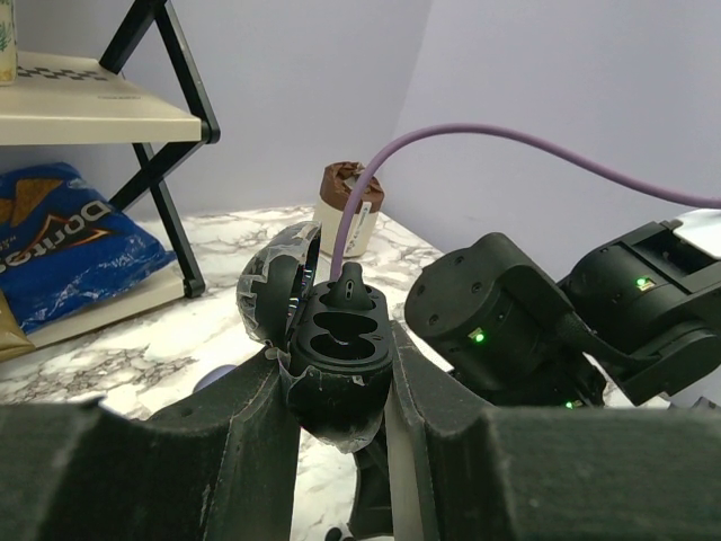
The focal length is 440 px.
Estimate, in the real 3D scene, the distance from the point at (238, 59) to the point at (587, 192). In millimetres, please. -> About 601 mm.
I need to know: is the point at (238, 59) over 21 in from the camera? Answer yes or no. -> Yes.
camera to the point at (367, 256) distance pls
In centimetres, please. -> About 80.1 cm.
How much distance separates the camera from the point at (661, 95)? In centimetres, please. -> About 63.0 cm.
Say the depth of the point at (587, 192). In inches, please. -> About 28.7 in.
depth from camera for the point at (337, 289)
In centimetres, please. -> About 12.7 cm.
